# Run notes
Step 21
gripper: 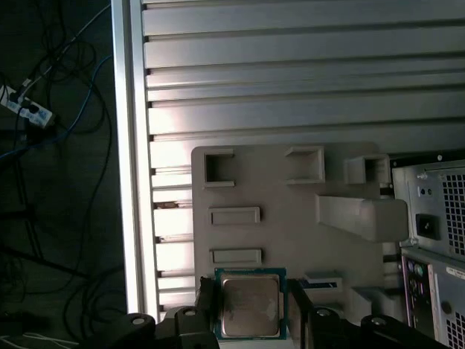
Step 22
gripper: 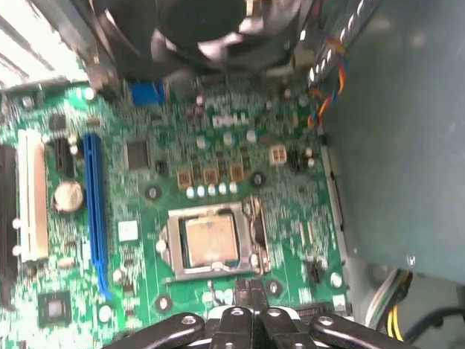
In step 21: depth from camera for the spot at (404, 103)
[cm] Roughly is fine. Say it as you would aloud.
Thirty-five centimetres

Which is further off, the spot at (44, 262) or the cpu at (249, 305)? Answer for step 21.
The spot at (44, 262)

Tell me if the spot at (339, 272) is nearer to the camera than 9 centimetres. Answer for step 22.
Nope

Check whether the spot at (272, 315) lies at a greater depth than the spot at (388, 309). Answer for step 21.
Nope

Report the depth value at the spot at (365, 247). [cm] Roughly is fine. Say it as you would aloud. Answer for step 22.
Nineteen centimetres

